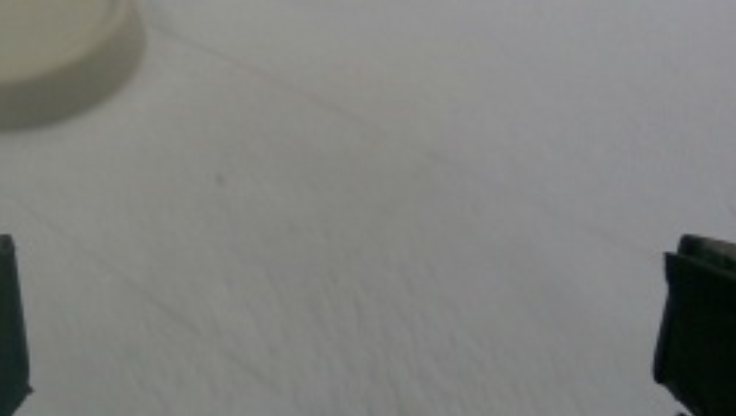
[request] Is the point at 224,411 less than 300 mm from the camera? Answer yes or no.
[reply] Yes
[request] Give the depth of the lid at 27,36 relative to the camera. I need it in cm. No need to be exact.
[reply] 22 cm
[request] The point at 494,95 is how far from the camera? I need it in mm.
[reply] 230 mm
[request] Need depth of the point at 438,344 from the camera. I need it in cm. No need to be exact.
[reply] 17 cm
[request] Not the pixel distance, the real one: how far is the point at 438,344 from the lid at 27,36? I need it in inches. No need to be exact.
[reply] 7 in
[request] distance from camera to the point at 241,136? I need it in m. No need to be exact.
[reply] 0.21 m
